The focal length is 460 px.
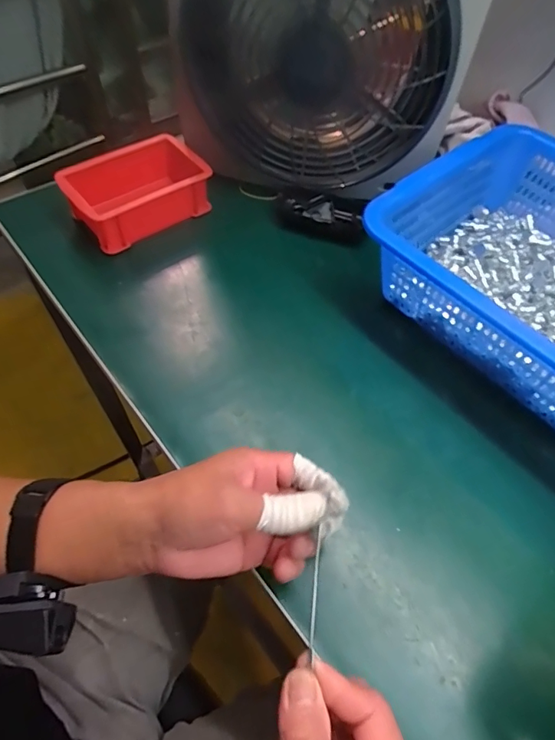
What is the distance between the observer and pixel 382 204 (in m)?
0.420

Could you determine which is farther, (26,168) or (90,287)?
(26,168)

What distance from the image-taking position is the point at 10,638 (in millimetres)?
274

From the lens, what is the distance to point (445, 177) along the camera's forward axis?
1.524 feet

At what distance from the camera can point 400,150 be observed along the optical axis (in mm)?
526

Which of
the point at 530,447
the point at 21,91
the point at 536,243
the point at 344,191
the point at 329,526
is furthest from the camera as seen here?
the point at 21,91

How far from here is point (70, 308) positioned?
47.6cm

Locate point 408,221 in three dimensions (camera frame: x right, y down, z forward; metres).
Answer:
(0.129, -0.147, 0.458)

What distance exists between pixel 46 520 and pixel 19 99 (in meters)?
1.378

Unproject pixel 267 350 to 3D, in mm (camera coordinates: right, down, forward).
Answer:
(-10, -19, 463)

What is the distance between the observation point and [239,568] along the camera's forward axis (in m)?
0.321

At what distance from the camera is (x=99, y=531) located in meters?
0.295

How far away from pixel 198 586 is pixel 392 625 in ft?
1.128

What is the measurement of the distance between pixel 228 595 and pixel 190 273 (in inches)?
28.45

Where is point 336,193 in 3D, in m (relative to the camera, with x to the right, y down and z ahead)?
(0.071, -0.211, 0.555)

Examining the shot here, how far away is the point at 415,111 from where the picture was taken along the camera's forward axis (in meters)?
0.484

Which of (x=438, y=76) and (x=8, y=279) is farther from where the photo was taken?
(x=8, y=279)

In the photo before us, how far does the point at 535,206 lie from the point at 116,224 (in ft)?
1.573

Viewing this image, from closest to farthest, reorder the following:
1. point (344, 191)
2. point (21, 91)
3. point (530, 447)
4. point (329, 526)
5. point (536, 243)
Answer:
point (329, 526)
point (530, 447)
point (536, 243)
point (344, 191)
point (21, 91)

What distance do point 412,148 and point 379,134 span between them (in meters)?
0.041

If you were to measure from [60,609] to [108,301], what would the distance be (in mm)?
300

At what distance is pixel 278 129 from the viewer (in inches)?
20.28

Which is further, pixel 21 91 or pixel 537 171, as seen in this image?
pixel 21 91
